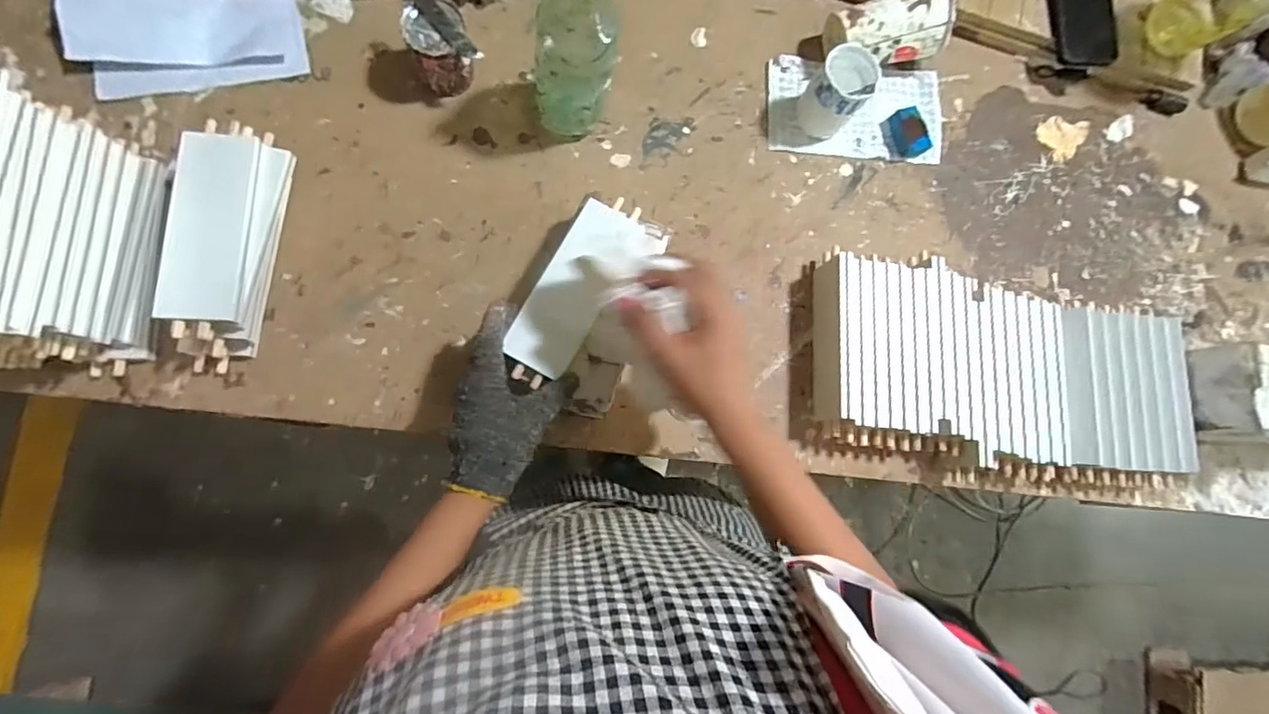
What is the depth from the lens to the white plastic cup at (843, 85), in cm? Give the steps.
Opposite edges: (867, 49), (809, 138)
Physical span across the view ≈ 12.3 cm
Apparent span = √((867 - 809)² + (138 - 49)²) = 106 px
Focal length ≈ 550 px
Depth = focal length × physical span / apparent span = 550 × 12.3 / 106 = 63.8 cm
